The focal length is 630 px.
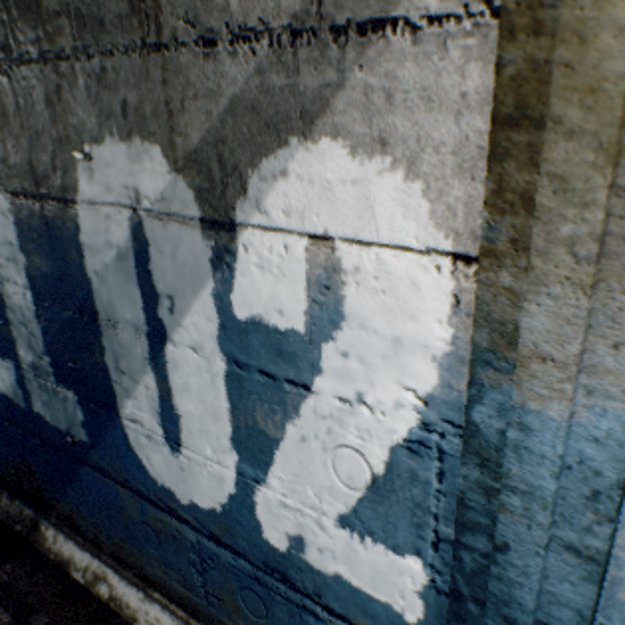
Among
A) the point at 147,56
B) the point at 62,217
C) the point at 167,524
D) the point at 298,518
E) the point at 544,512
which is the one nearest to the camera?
the point at 544,512

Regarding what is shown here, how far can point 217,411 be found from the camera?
1622 millimetres

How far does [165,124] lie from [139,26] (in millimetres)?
185

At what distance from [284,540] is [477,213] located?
1002mm

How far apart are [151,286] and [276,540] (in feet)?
2.45

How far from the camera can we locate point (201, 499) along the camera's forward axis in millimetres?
1811

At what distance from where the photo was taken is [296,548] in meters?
1.58

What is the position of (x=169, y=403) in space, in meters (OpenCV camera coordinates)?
(-0.41, 0.27, 1.76)

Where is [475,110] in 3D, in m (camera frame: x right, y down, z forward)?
(0.23, -0.28, 0.99)

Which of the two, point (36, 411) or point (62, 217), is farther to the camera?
point (36, 411)

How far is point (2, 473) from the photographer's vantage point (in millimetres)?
2929

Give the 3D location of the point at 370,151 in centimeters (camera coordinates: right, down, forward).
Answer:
(9, -25, 112)

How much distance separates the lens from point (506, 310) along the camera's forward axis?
995 millimetres

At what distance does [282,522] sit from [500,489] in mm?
706

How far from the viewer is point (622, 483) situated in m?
0.95

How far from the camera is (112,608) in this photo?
2333 mm

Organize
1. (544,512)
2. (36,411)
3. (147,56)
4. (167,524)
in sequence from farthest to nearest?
(36,411) → (167,524) → (147,56) → (544,512)

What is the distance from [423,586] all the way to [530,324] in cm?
69

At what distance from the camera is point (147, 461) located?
1949 millimetres

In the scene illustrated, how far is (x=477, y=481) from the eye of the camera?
1115mm

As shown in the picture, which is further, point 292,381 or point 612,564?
point 292,381

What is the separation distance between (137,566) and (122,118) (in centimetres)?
161

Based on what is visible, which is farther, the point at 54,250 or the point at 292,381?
the point at 54,250
